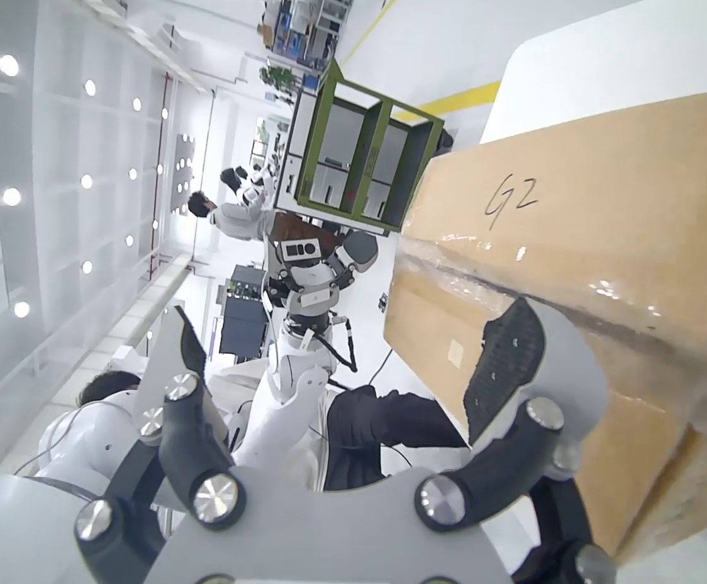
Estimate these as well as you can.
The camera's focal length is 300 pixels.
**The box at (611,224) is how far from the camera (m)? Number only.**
0.16

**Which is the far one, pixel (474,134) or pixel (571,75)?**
pixel (474,134)

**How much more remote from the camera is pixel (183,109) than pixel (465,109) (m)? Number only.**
4.18

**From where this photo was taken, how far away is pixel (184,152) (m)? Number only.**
6.02

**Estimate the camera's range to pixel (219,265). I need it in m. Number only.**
6.23

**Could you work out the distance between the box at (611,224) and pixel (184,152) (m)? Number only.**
7.49

